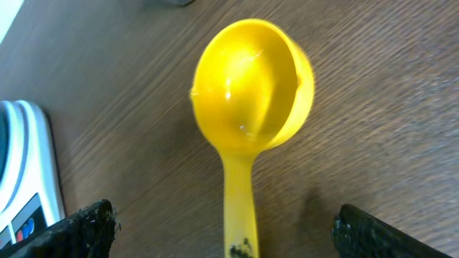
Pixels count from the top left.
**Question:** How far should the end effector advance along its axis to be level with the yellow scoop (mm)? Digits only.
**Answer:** 55

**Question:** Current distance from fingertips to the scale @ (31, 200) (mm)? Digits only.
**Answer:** 254

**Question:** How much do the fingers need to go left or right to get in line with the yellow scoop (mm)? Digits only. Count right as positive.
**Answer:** +14

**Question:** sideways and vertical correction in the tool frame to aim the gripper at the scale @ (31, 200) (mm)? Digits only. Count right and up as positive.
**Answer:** -205, -96

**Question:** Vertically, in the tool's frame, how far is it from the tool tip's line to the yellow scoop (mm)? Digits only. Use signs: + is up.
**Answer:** +37

